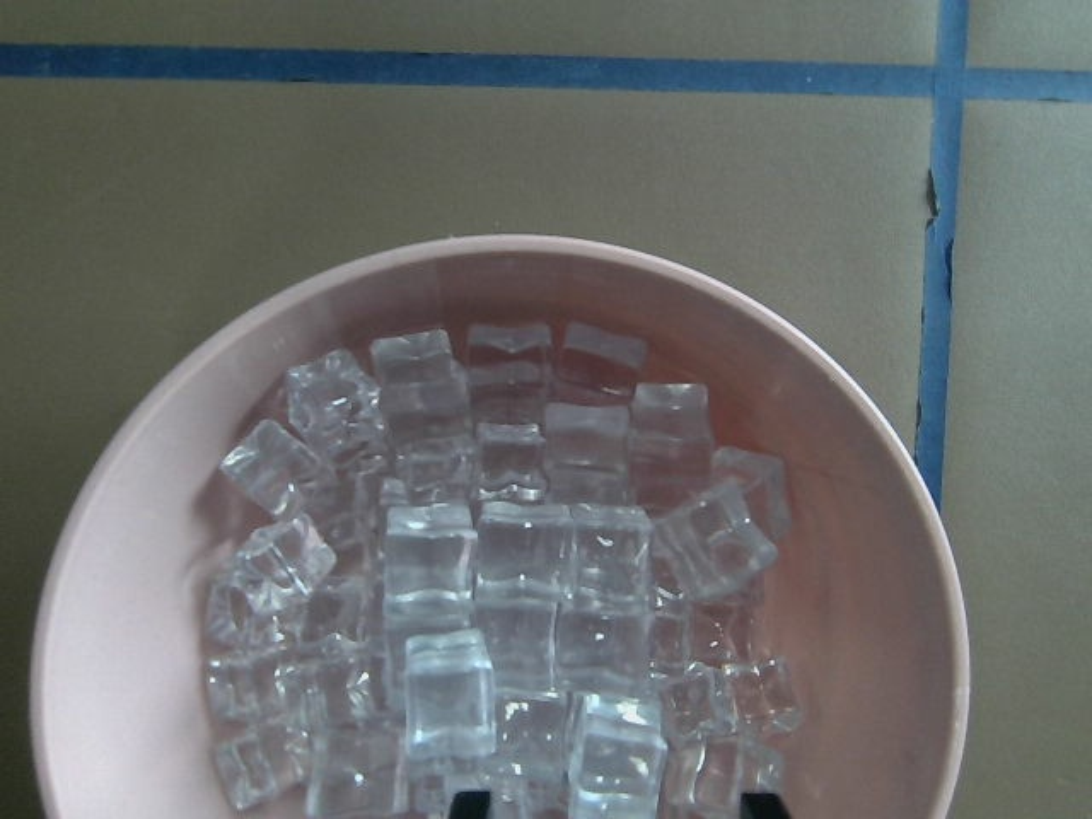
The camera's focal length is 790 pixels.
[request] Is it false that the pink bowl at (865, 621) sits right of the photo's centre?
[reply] No.
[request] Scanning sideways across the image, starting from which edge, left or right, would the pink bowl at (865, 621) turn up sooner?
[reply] Right.
